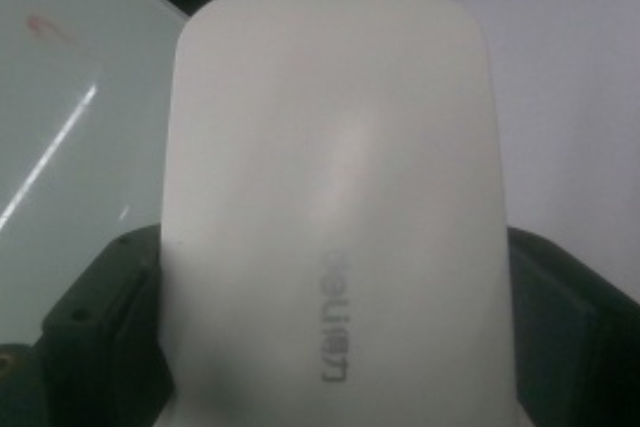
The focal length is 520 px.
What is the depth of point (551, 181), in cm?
28.2
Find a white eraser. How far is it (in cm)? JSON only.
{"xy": [335, 326], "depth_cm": 7.9}
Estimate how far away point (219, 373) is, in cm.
8.0
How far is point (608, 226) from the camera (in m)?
0.247
